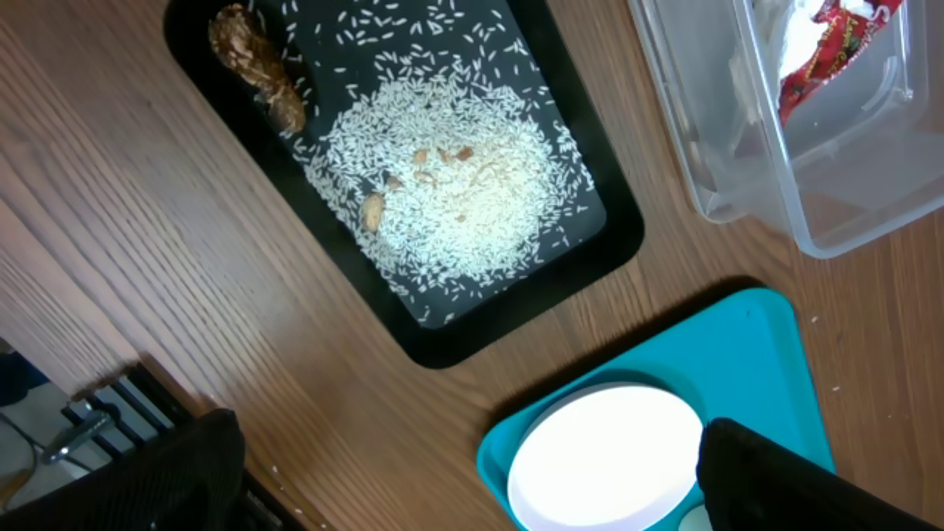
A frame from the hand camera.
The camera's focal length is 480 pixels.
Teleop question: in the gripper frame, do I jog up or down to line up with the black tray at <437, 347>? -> For pointing at the black tray at <437, 347>, the required vertical shift in the gripper's frame is down.
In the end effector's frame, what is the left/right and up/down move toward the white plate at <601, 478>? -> Shift 12.1 cm to the right and 31.1 cm down.
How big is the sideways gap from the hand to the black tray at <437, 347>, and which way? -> Probably 2.8 cm to the left.
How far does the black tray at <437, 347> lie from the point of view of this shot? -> About 37.1 cm.
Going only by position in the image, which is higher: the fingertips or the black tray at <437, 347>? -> In the image, the black tray at <437, 347> appears higher than the fingertips.
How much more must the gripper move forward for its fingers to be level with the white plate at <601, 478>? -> 25.1 cm forward.
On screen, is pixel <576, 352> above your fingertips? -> Yes.
